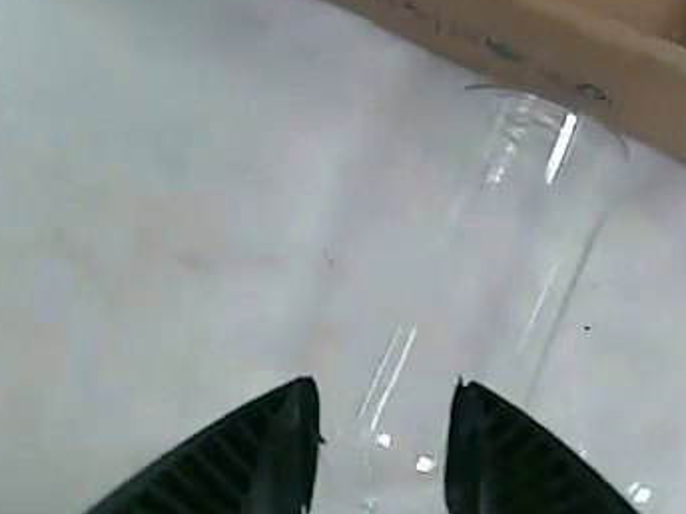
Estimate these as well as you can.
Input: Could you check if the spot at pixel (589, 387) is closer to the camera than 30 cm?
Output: Yes
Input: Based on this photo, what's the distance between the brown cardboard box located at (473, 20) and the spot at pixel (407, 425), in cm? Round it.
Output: 10 cm
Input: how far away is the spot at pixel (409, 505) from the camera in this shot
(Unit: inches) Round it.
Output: 9 in
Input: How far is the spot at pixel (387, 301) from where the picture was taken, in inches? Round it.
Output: 9 in
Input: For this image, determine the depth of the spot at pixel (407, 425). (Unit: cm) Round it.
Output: 22 cm
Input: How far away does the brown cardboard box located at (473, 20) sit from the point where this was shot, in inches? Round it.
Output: 8 in
